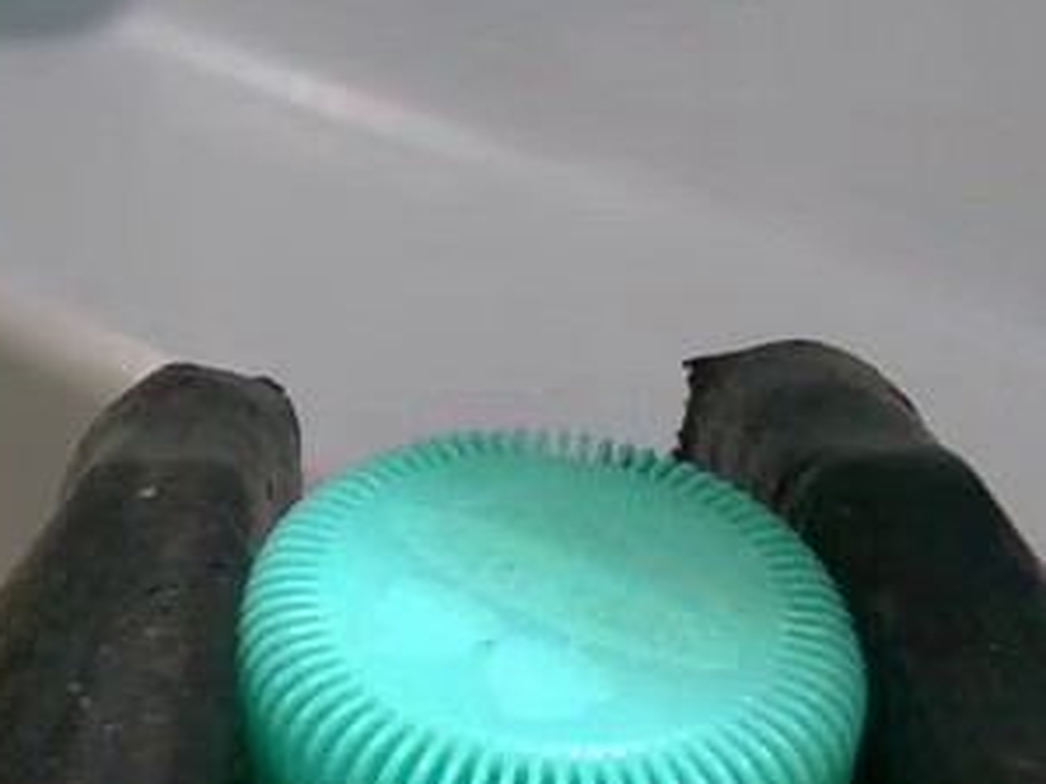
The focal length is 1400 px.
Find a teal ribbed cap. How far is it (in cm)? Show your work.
Position in the image: (554, 673)
Edges: (253, 757), (851, 757)
Apparent size = 851 - 253 = 598 px
Physical size: about 2.7 cm
Distance = focal length * physical size / apparent size = 1400 * 2.7 / 598 = 6.3 cm
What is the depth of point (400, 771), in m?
0.060
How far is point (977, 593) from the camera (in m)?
0.066
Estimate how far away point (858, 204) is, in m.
0.160
